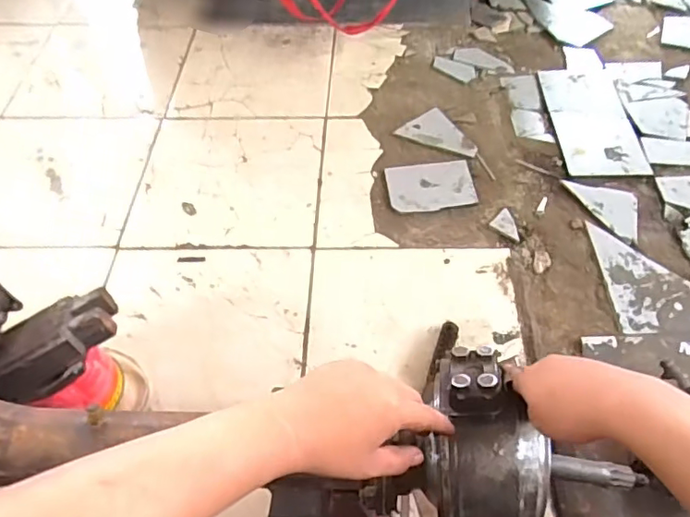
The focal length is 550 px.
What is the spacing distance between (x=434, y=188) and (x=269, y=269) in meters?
0.383

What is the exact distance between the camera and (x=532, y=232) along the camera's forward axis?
1.090 metres

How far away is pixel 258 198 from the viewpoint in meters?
1.175

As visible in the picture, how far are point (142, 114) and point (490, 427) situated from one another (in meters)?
1.159

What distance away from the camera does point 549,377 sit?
0.450 m

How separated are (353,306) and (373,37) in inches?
29.41

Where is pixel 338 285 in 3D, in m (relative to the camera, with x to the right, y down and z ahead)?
(-0.011, 0.052, 1.057)

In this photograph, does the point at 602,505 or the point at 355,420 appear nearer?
the point at 355,420

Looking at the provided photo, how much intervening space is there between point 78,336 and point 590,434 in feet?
2.225

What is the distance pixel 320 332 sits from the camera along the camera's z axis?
1011 mm

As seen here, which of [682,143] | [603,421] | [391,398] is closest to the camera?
[603,421]

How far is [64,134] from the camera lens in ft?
4.258

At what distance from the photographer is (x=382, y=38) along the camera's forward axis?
138.8 centimetres

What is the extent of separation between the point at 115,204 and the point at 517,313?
2.794 ft

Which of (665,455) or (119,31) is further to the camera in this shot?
(119,31)

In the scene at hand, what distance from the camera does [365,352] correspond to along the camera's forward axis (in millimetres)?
987

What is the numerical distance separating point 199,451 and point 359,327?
25.44 inches

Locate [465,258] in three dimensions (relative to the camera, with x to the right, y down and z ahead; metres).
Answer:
(0.237, 0.001, 1.065)

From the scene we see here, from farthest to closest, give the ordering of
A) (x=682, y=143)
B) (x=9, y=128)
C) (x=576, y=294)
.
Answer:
(x=9, y=128), (x=682, y=143), (x=576, y=294)

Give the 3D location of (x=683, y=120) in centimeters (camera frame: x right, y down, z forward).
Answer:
(77.3, -31.6, 119.6)

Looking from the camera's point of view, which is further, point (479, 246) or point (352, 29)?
point (352, 29)

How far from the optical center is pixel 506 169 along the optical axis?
1.182m

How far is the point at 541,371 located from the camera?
0.458 meters
